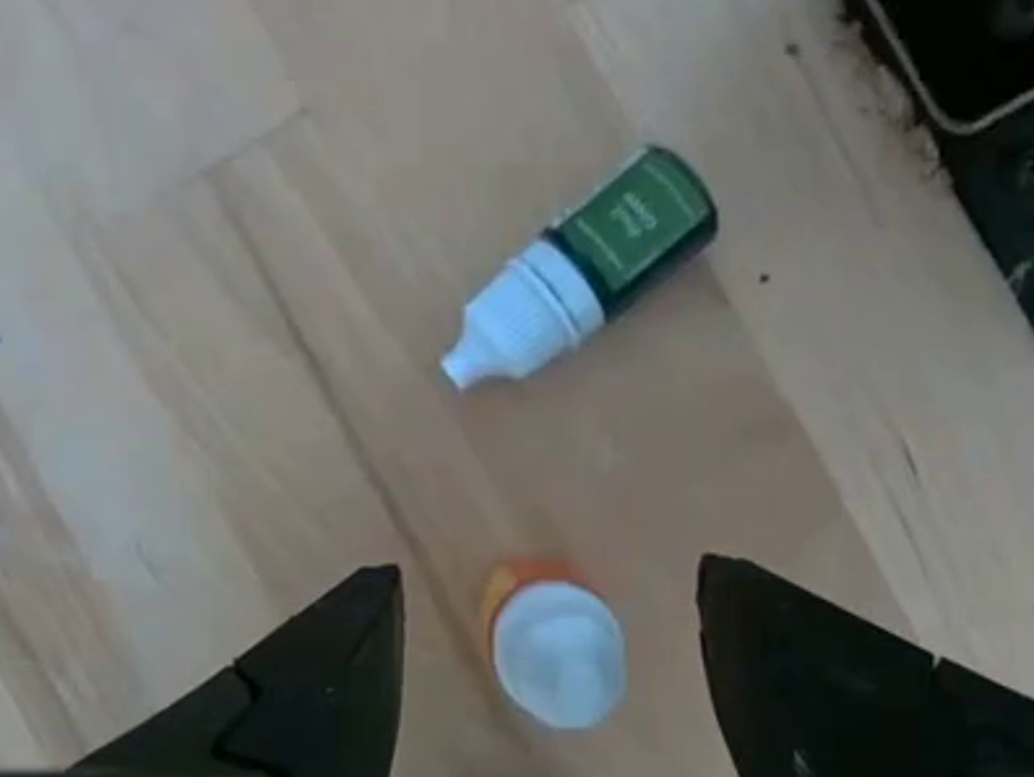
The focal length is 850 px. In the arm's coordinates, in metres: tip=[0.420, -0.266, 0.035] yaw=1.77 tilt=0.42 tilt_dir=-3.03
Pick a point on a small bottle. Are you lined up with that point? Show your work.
Small bottle: pixel (644, 225)
Spot straight below the gripper: (520, 559)
Error right in the image ≈ 0.018 m
Error up in the image ≈ 0.052 m
Image right, in the arm's axes = (cos(yaw), sin(yaw)) = (cos(1.77), sin(1.77)) = (-0.198, 0.980)
Image up, in the arm's axes = (-sin(yaw), cos(yaw)) = (-0.980, -0.198)
Move = error right × image right + error up × image up = 0.018 × (-0.198, 0.980) + 0.052 × (-0.980, -0.198) = (-0.055, 0.007) m
New position = tip + move = (0.420, -0.266) + (-0.055, 0.007) = (0.365, -0.259) m
Distance to move = √((-0.055)² + 0.007²) = 0.055 m
Lined up (within 0.02 m)? 0.055 ≥ 0.02, so no
